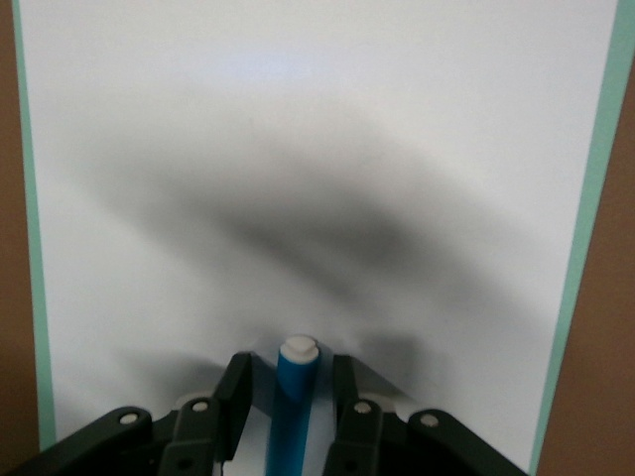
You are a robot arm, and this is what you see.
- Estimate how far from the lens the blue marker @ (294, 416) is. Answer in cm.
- 15.4 cm.
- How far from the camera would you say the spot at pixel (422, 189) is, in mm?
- 144 mm.
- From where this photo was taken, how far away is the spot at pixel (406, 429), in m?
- 0.113 m.
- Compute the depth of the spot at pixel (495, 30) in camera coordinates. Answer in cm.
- 13.3 cm.
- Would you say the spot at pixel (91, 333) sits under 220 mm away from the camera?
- Yep.
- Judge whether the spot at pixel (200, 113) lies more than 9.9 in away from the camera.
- Nope.
